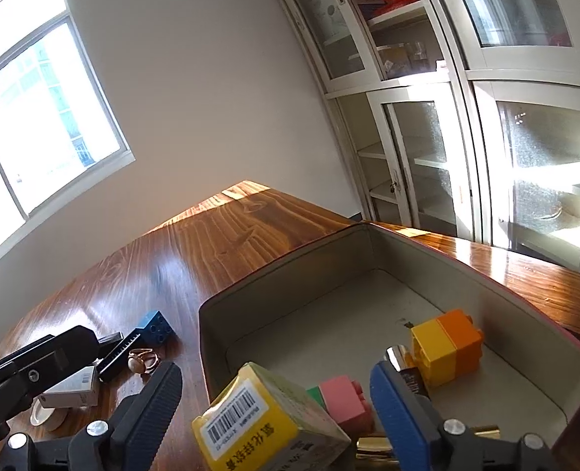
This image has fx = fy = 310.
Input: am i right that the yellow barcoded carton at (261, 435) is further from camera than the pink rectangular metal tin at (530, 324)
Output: No.
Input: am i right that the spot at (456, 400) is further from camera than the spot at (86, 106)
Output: No.
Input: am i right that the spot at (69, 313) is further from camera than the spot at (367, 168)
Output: No.
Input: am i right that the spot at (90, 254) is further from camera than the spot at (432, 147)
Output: Yes.
